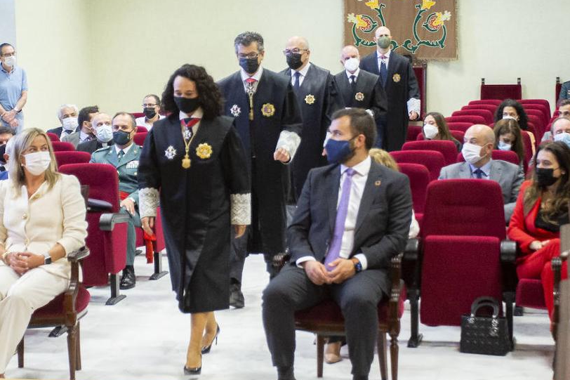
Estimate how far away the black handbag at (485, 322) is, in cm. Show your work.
Edges: (485, 296), (485, 355)
Actual span ≈ 27.4 cm
Span in pixels = 355 − 296 = 59 px
Focal length ≈ 1000 px
Depth = focal length × actual span / span in pixels = 1000 × 27.4 / 59 = 464.4 cm
